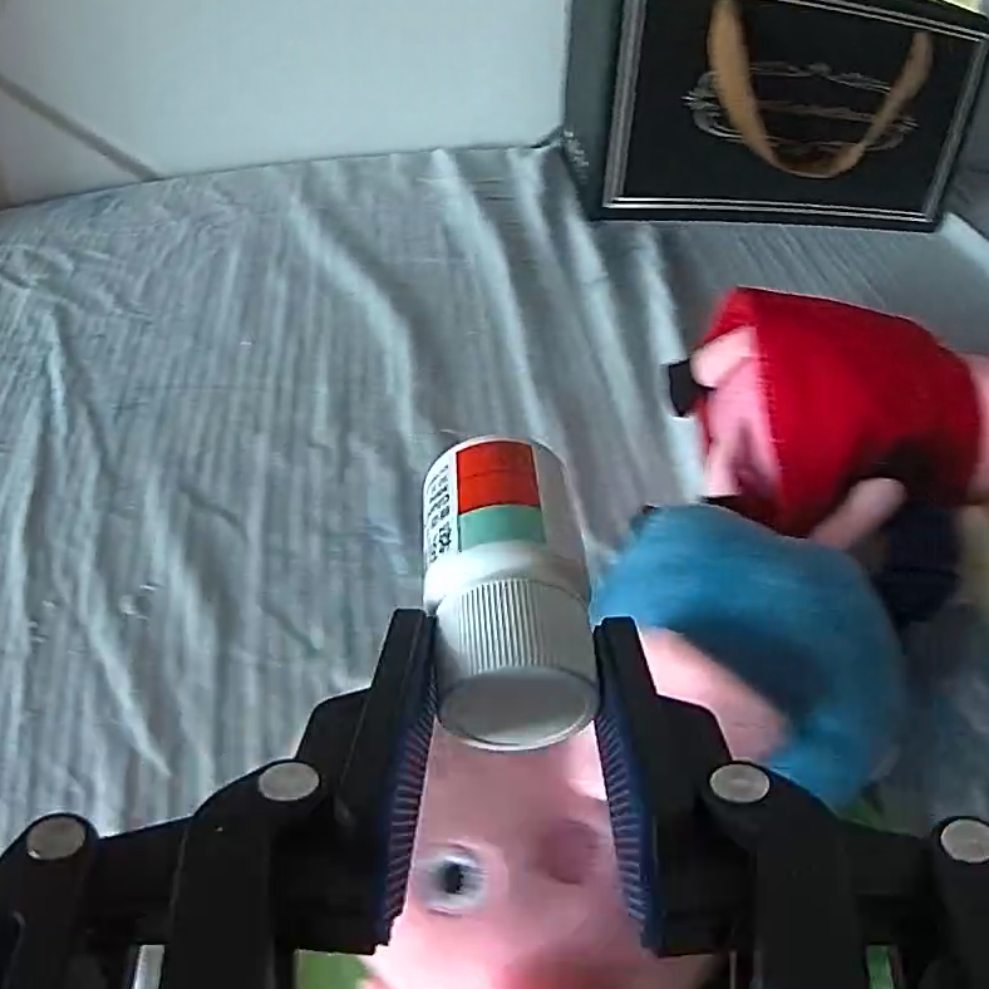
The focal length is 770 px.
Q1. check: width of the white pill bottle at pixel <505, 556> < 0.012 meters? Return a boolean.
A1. False

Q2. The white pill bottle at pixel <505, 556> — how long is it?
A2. 4.9 centimeters.

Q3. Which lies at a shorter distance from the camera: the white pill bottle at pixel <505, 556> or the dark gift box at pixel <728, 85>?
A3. The white pill bottle.

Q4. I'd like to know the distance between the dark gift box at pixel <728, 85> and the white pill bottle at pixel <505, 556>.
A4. 37.9 centimeters.

